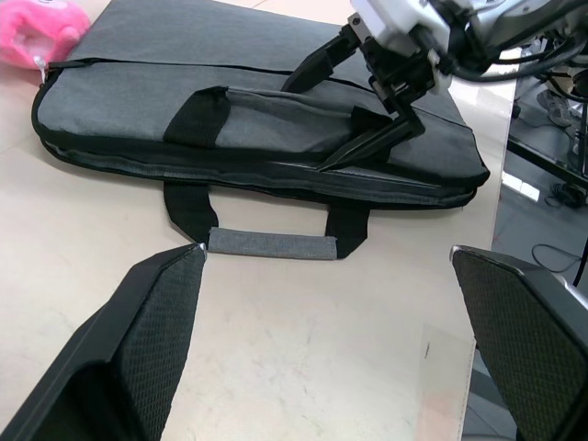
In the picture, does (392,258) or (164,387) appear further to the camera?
(392,258)

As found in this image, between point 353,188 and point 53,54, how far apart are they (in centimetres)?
28.8

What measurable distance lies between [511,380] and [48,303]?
244 millimetres

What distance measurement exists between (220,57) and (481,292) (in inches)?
12.72

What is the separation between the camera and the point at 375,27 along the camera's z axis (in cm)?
21.0

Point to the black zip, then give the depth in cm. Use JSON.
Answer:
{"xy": [275, 170], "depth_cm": 27.2}

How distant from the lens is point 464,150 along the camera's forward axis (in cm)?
32.2

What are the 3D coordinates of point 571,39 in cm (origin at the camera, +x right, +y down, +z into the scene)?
(19.2, -12.6, 24.4)

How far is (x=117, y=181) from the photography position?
281mm

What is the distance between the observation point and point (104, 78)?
0.292 metres

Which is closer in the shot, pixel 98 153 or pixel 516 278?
pixel 516 278

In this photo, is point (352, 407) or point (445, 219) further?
point (445, 219)

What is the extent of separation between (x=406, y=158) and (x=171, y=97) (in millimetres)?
198

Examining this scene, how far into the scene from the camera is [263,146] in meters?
0.271

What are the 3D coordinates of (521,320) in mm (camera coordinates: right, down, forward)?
(45, 20, 71)

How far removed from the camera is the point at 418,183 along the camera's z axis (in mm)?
288

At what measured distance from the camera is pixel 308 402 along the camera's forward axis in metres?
0.206

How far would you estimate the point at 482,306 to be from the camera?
8.5cm
